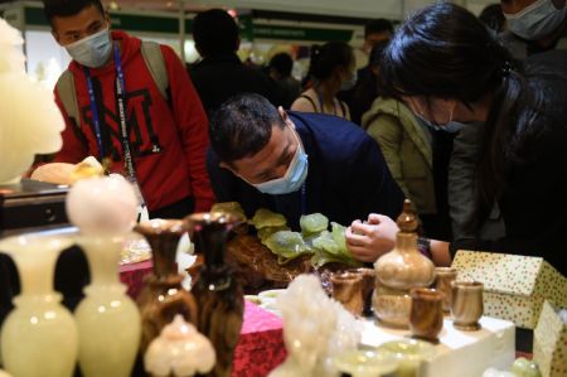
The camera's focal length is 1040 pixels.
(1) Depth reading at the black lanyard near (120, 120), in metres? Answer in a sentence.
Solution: The camera is 2.99 m from the black lanyard near (120, 120).
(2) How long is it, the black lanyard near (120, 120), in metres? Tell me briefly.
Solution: Somewhere around 0.47 m.
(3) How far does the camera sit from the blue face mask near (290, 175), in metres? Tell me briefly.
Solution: 2.62 m, roughly.
